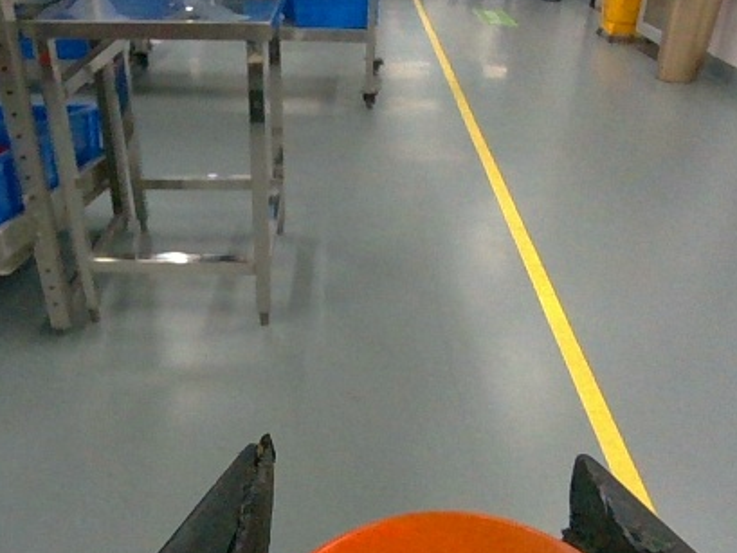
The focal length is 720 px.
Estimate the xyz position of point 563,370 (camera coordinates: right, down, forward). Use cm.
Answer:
(48.3, 23.6, 182.8)

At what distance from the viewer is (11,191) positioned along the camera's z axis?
1.680m

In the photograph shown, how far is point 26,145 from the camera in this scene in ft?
5.313

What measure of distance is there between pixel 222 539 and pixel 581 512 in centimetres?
5.9

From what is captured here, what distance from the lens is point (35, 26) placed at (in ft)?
5.064

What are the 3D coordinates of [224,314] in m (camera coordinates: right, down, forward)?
(-0.403, 0.107, 2.005)

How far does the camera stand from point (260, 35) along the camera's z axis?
5.219 ft

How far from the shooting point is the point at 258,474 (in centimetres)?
8.6

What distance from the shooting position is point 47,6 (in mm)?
1786

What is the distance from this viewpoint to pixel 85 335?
188.4cm

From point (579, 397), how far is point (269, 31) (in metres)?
1.102

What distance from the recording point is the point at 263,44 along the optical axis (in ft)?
5.314

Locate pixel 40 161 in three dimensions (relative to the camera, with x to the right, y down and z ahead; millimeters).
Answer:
(-763, -269, 1654)

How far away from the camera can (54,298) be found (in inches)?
71.70
